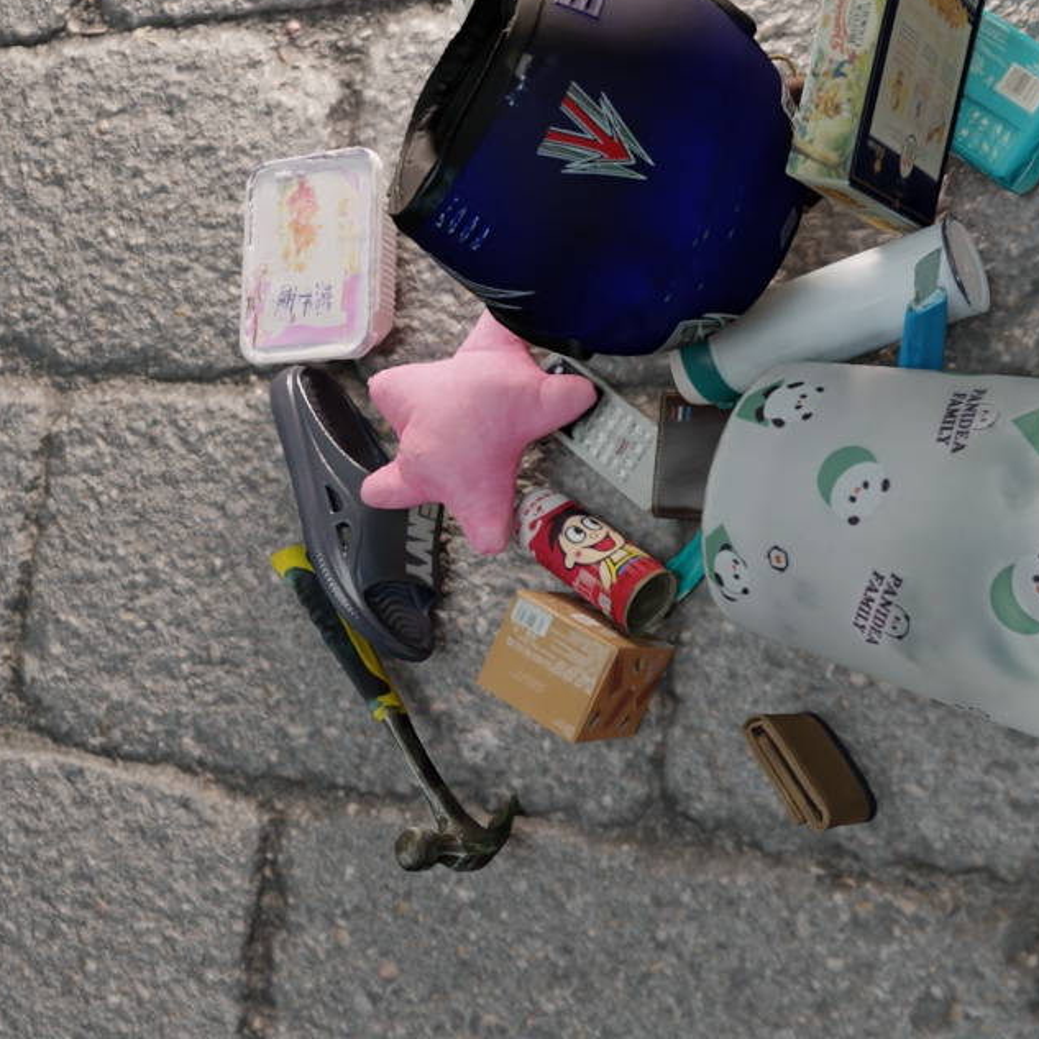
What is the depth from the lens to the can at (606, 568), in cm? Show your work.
Edges: (519, 491), (669, 613)
True span across the line of sight ~ 14.4 cm
Span in pixels = sqrt((669 - 519)**2 + (613 - 491)**2) = 193 px
Focal length ~ 1510 px
Distance from the camera = focal length * true span / span in pixels = 1510 * 14.4 / 193 = 112.7 cm
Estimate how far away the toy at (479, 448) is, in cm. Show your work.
Edges: (493, 316), (375, 508)
True span across the line of sight ~ 17.2 cm
Span in pixels = sqrt((493 - 375)**2 + (508 - 316)**2) = 225 px
Distance from the camera = focal length * true span / span in pixels = 1510 * 17.2 / 225 = 115.4 cm
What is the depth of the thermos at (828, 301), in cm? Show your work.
Edges: (671, 371), (981, 259)
True span across the line of sight ~ 22.5 cm
Span in pixels = sqrt((981 - 671)**2 + (371 - 259)**2) = 330 px
Distance from the camera = focal length * true span / span in pixels = 1510 * 22.5 / 330 = 103.0 cm
